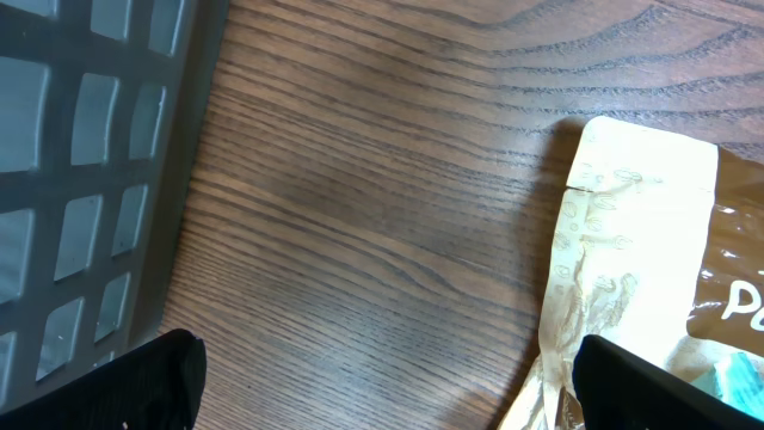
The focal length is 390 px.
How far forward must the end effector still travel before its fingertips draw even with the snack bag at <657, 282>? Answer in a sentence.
Ignoring sideways offset, the snack bag at <657, 282> is ahead of the fingertips along the tool axis by 29 millimetres.
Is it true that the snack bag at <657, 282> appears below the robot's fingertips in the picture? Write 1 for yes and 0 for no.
0.
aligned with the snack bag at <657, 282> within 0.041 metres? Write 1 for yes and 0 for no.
0
